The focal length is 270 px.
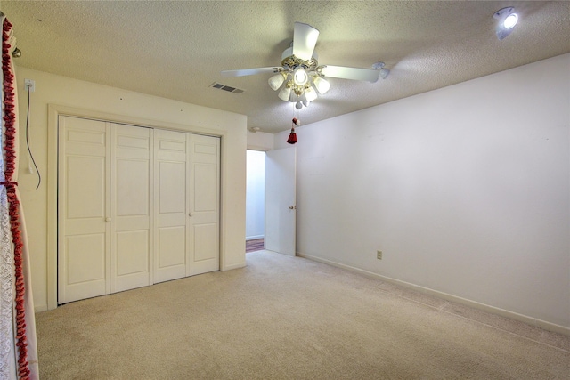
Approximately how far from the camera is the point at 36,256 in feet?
8.90

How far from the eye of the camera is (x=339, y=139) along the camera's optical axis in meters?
4.31

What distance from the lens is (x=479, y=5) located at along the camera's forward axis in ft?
5.74

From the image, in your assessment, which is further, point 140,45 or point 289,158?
point 289,158

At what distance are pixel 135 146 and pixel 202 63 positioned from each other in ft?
4.91

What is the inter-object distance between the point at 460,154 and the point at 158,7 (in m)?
3.14

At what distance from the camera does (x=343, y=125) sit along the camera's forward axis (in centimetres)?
425

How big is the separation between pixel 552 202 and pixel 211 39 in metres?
3.29

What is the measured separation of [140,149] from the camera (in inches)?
133

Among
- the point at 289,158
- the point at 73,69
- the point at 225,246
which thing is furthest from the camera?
the point at 289,158

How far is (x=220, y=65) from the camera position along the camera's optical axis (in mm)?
2566

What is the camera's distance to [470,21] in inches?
75.3

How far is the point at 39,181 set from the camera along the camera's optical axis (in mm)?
2721

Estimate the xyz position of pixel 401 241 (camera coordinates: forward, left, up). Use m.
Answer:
(3.50, -1.51, -0.67)

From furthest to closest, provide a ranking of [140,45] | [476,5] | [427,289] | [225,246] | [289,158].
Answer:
[289,158] > [225,246] > [427,289] > [140,45] > [476,5]

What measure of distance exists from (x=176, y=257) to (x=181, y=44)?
2679 millimetres

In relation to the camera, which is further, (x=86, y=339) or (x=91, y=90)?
(x=91, y=90)

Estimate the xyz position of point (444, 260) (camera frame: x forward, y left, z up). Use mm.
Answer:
(3100, -1844, -811)

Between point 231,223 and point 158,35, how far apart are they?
106 inches

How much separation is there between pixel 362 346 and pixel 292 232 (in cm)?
288

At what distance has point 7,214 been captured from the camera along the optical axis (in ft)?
3.74

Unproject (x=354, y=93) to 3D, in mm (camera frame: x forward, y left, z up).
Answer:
(3320, -853, 1188)

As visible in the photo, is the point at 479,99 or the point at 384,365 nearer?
the point at 384,365
